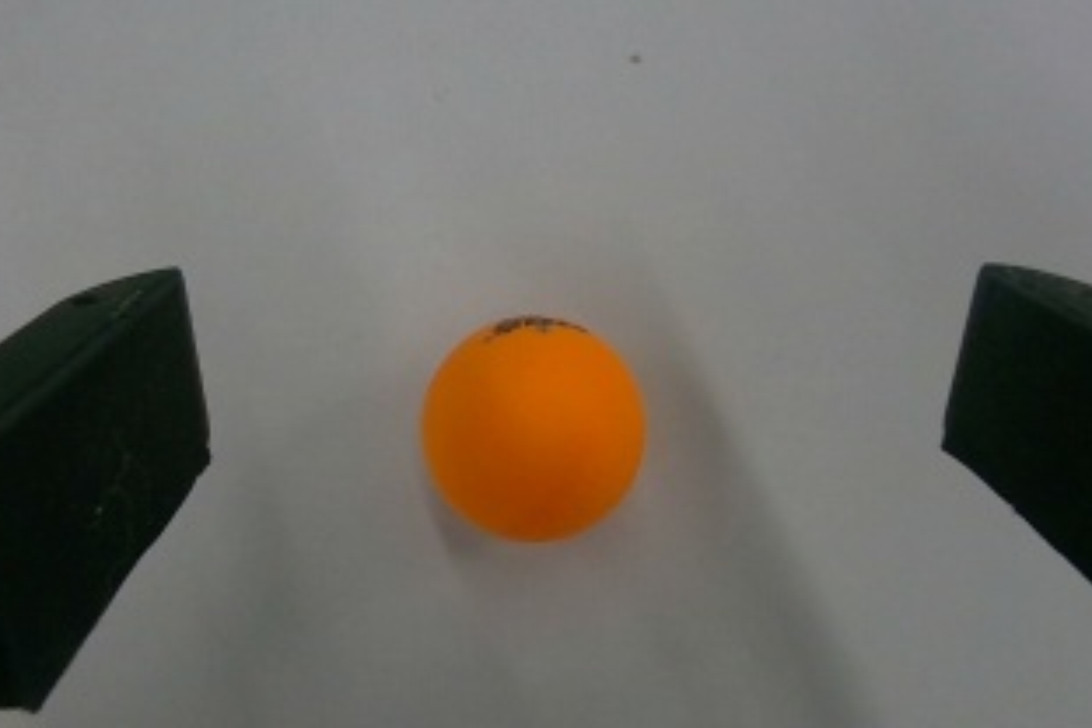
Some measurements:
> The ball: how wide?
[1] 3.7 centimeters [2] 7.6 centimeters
[1] 3.7 centimeters
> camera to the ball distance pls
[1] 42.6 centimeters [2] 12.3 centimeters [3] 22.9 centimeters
[2] 12.3 centimeters
